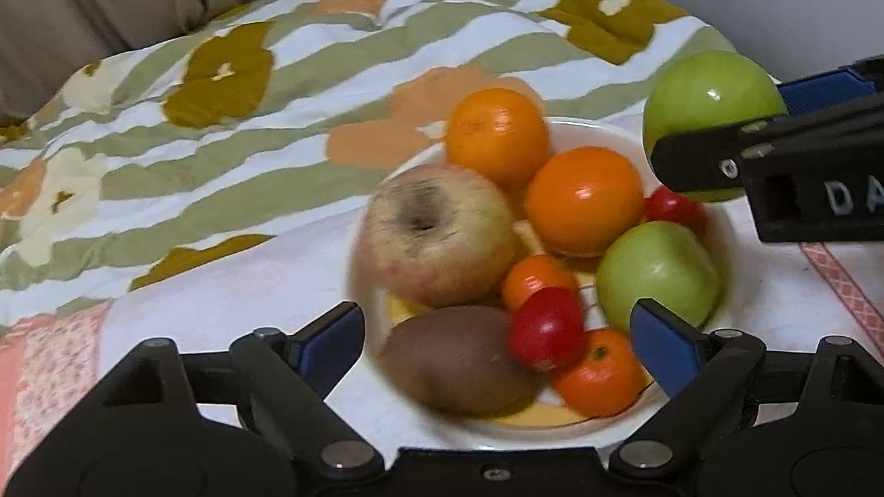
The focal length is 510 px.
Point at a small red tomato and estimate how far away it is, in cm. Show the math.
Pixel: (548, 324)
Endpoints: (509, 332), (583, 326)
Span in pixels = √((583 − 509)² + (332 − 326)²) = 74 px
Actual span ≈ 2.9 cm
Distance from the camera = focal length × actual span / span in pixels = 510 × 2.9 / 74 = 20.0 cm
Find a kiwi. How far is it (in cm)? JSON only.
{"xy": [450, 358], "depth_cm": 19.9}
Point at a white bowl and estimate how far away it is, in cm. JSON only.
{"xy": [567, 131], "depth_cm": 30.2}
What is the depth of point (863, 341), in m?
0.21
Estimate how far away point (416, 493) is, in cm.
5.5
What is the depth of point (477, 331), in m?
0.21
